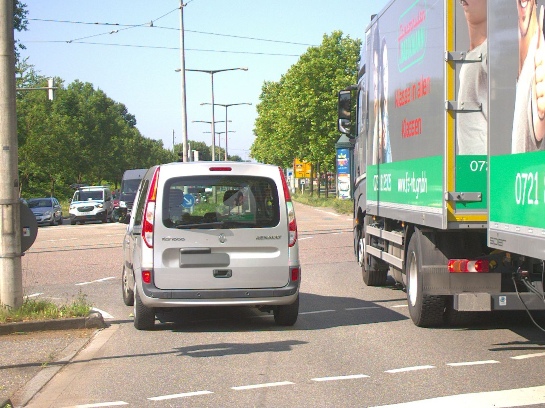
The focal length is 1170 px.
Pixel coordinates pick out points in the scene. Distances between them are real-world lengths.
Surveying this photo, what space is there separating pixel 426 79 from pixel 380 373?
2545 mm

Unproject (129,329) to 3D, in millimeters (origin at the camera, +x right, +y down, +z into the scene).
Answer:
(-1509, 1317, 12279)

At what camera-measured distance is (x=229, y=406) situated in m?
8.08

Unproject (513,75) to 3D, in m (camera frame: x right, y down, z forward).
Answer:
(1.67, -0.88, 8.07)

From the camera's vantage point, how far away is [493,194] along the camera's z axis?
10.1m

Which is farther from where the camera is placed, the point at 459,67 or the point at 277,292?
the point at 277,292

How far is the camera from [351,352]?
10.7 meters

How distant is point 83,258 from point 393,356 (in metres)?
15.7

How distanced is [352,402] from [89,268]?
46.8 ft

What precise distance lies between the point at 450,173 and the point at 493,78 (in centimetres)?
89

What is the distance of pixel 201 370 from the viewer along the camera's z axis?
31.7 feet

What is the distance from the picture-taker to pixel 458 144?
990cm

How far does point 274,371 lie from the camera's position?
9714mm

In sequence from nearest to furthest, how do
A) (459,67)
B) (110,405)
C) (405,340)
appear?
(110,405), (459,67), (405,340)

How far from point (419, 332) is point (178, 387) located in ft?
13.0

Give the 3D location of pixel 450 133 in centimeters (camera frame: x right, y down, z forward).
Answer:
(155, -61, 1015)

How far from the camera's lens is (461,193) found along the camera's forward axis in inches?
387

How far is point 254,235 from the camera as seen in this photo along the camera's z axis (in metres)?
11.7

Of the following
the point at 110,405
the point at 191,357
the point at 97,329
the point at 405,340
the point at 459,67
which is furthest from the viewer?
the point at 97,329

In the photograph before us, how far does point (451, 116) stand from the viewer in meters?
10.0

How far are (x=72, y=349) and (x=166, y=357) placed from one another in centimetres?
112
